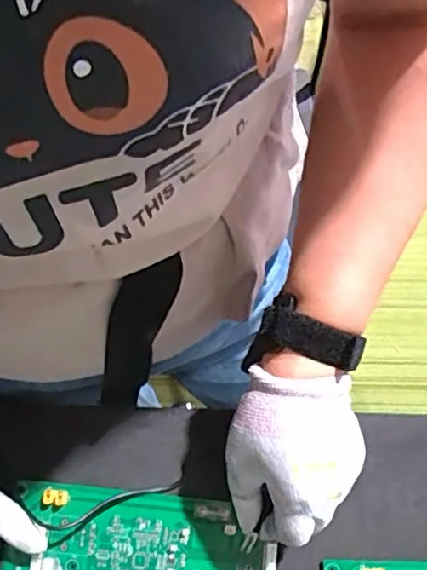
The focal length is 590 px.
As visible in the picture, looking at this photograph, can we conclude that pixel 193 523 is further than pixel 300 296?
Yes

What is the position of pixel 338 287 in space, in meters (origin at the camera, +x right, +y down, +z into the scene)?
(0.072, 0.005, 0.351)

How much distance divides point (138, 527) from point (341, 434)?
170mm

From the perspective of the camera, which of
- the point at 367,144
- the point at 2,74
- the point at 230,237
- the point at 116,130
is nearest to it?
the point at 2,74

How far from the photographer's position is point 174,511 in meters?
0.411

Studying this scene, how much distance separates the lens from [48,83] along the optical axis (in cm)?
21.2

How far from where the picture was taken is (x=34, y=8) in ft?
0.643

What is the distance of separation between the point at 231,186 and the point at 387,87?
9.3 centimetres

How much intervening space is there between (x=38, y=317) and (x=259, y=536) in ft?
0.674

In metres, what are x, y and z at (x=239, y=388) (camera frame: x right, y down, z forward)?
(0.029, 0.119, 0.646)

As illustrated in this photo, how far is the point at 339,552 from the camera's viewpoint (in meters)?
0.401

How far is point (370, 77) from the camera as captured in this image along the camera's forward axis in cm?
34.1

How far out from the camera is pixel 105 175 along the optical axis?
24.4 centimetres

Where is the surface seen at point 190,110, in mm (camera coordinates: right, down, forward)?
(-9, -59, 233)

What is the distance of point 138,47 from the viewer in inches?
8.22

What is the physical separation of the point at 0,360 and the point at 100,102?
220 millimetres

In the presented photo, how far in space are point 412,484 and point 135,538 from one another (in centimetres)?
21.1

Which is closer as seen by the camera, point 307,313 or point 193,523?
point 307,313

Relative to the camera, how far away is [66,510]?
1.349 ft

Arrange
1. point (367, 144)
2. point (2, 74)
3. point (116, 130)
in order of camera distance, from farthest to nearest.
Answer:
point (367, 144) → point (116, 130) → point (2, 74)

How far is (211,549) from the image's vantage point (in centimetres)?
39.9

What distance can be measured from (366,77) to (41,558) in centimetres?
36.8

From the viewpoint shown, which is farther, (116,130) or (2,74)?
(116,130)
